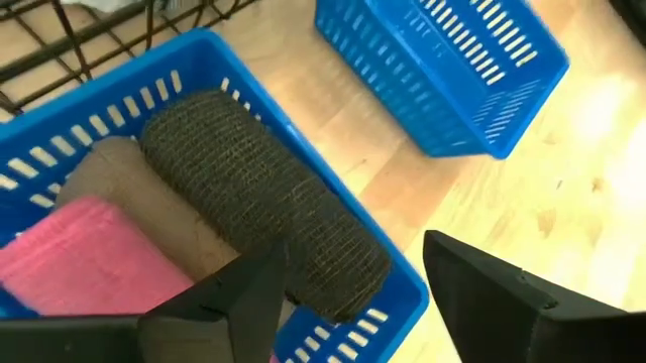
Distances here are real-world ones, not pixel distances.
Q: The spot at pixel (559,145) and the spot at pixel (206,85): distance?
A: 0.295 m
Q: The spot at pixel (273,246) and the spot at pixel (575,189): distance?
A: 0.302 m
Q: The spot at pixel (535,70) and the spot at pixel (463,41): distance?
A: 0.054 m
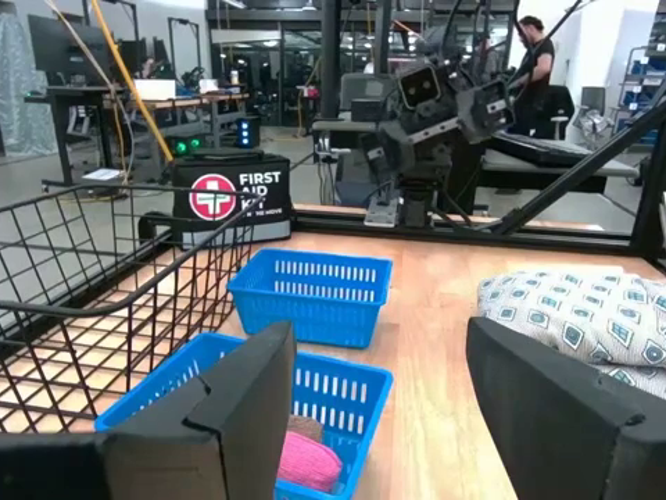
Q: The spot at pixel (181,124) and the spot at pixel (179,365): distance?
A: 3.755 m
Q: The spot at pixel (355,128) and the spot at pixel (407,324): distance?
A: 0.686 m
Q: The spot at pixel (293,265) and the spot at pixel (293,109): distance?
A: 3.990 m
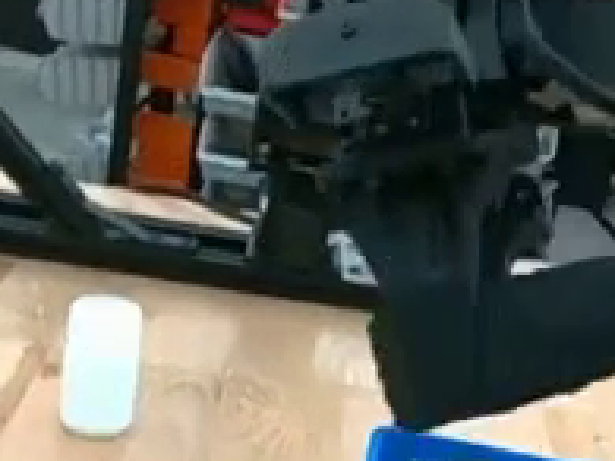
Q: The spot at pixel (439,17) and the spot at pixel (121,112): distance?
A: 2.392 m
Q: The spot at pixel (127,257) and the spot at pixel (159,393): distance?
A: 0.167 m
Q: The spot at pixel (96,165) and the spot at pixel (348,168): distance?
A: 2.443 m
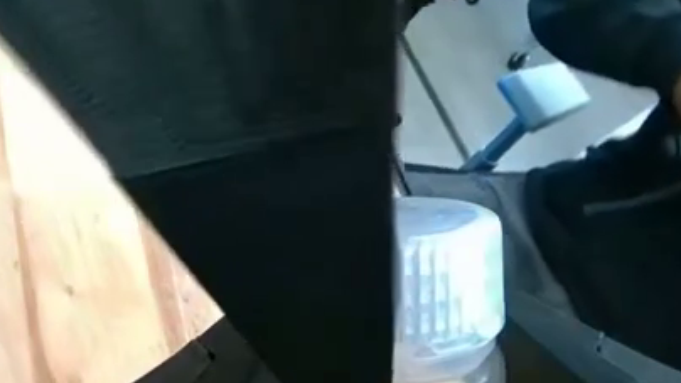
Q: The spot at pixel (364,366) and the spot at pixel (322,375): distance?
A: 0.005 m
Q: The spot at pixel (541,312) and the spot at pixel (546,326): distance?
A: 0.006 m
Q: The spot at pixel (575,361) and the spot at pixel (351,341): distance?
A: 0.028 m
